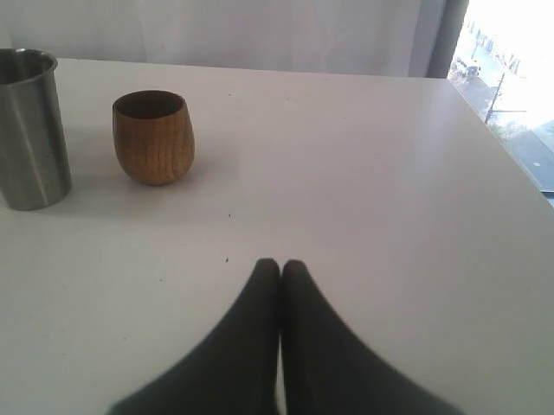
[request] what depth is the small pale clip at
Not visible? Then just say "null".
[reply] null
[request] Where in the image can you see a steel tumbler? Not visible? Then just say "null".
[reply] (31, 130)
[request] Give a pixel on the brown wooden cup, and its distance along the optical axis in millimetres. Not visible? Then just say "null".
[reply] (154, 137), 418 millimeters
